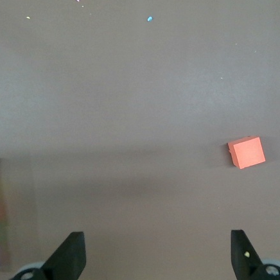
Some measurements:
The loose orange block near (246, 152) lies at roughly 56.8 cm from the camera.
To line the gripper up with the loose orange block near (246, 152), it needs to move 17.8 cm to the right.
